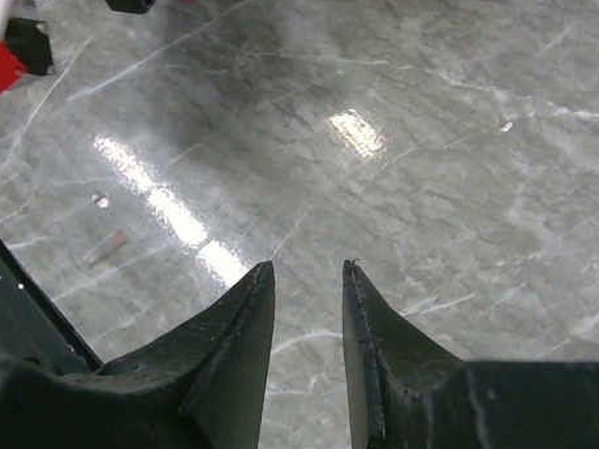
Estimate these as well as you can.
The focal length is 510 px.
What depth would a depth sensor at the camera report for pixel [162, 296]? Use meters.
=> 0.333 metres
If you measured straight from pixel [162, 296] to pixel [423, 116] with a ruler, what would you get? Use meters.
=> 0.199 metres
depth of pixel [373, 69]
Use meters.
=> 0.317 metres
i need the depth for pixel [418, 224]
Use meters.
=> 0.299 metres
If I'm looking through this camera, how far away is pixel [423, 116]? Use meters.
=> 0.306 metres
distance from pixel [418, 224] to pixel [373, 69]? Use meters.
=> 0.102 metres
